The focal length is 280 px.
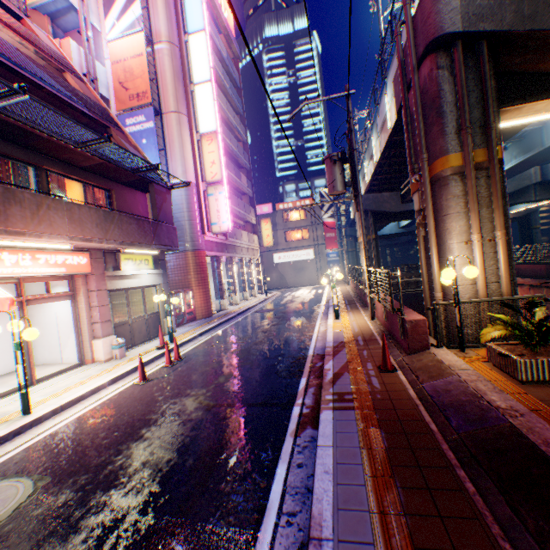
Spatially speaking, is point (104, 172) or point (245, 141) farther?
point (245, 141)

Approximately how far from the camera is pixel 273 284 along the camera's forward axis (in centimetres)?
4275

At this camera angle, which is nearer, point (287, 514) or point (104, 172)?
point (287, 514)

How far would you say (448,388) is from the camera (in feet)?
16.2

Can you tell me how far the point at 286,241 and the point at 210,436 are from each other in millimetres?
38731

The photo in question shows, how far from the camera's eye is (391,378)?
5941mm

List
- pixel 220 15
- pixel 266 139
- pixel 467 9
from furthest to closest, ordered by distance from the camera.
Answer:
pixel 266 139 → pixel 220 15 → pixel 467 9

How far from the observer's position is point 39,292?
10750 millimetres

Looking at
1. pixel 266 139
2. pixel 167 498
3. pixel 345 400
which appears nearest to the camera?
pixel 167 498

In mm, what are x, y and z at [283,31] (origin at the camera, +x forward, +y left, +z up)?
(68375, -2030, 60576)

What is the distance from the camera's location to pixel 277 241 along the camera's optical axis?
139ft

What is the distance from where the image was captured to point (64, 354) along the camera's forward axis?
10.6 metres

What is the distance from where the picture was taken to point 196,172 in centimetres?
1852

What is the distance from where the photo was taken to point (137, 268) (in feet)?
40.0

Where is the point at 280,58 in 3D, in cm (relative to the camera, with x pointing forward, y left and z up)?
(6875, -140, 5425)

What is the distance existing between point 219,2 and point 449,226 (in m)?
34.5

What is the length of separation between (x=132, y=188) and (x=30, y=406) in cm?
988

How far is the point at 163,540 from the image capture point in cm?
303

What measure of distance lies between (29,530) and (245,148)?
3417 centimetres

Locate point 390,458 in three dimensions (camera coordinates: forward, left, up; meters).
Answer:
(3.58, -1.51, -2.39)

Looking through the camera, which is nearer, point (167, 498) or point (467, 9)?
point (167, 498)

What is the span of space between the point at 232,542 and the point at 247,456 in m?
1.34

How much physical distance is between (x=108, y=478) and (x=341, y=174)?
11.6 m
